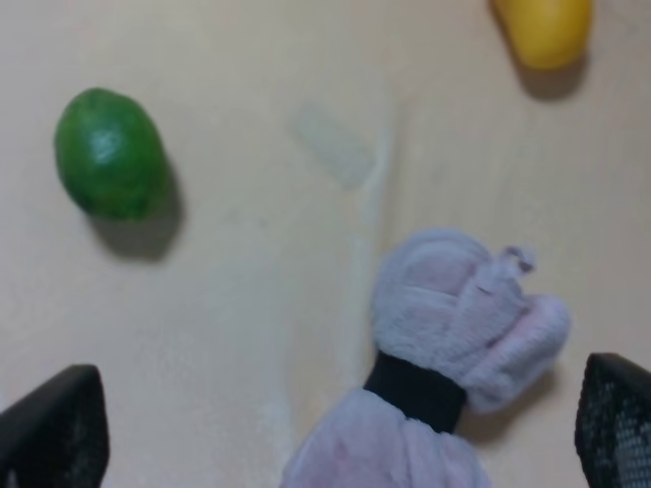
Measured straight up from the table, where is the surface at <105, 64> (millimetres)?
0
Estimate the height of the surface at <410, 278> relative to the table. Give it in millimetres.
73
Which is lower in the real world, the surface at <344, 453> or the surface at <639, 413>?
surface at <344, 453>
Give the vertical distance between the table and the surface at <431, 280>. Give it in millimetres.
76
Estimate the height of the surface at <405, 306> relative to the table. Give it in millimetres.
75
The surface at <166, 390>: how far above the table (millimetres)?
0
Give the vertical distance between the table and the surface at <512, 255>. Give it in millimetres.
81
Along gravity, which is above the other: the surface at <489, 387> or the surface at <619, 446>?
surface at <619, 446>
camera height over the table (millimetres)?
387
